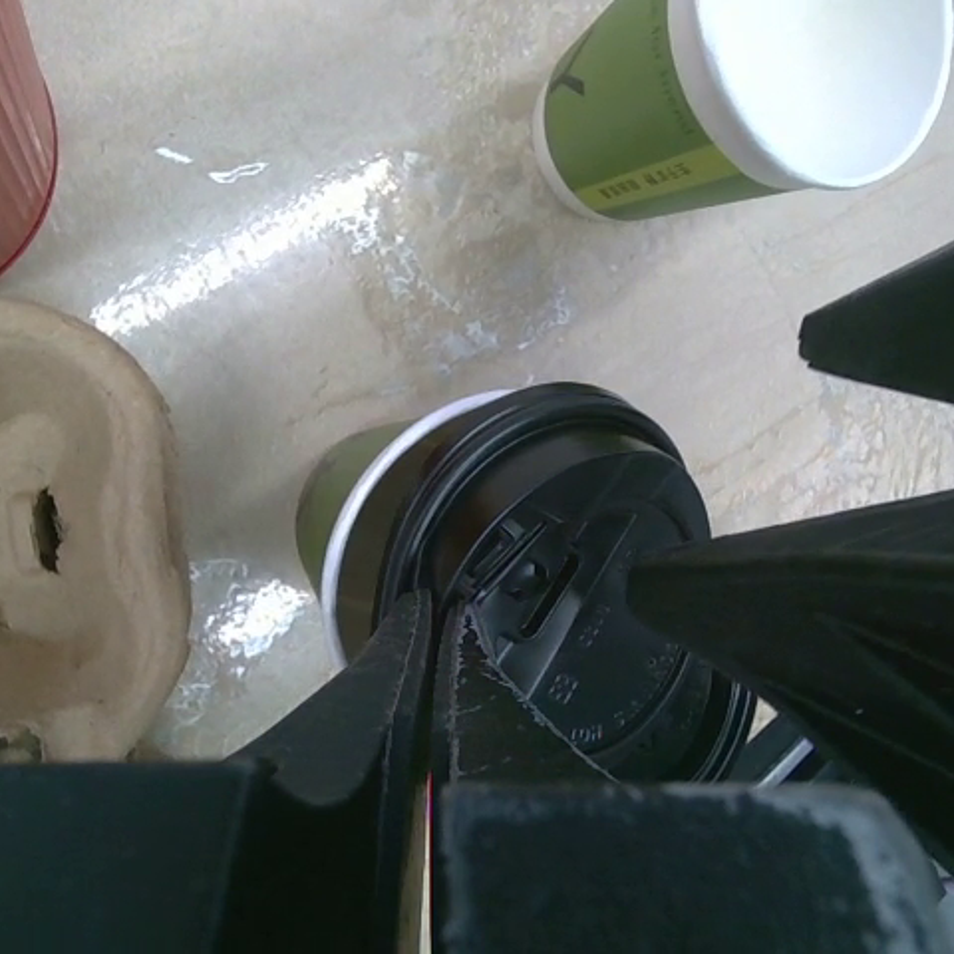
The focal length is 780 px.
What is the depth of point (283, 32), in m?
0.24
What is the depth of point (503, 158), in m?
0.28
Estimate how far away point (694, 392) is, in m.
0.33
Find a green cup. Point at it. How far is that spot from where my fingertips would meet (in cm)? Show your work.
Where the fingertips would meet: pixel (438, 611), depth ≈ 14.8 cm
Green cup: pixel (688, 104), depth ≈ 19.8 cm
Forward = object depth − fingertip depth = 19.8 − 14.8 = 5.0 cm
Right of the fingertips ≈ 6.1 cm
Down from the fingertips ≈ -12.2 cm
Total distance = √(forward² + right² + down²) = √(5.0² + 6.1² + (-12.2)²) = 14.5 cm
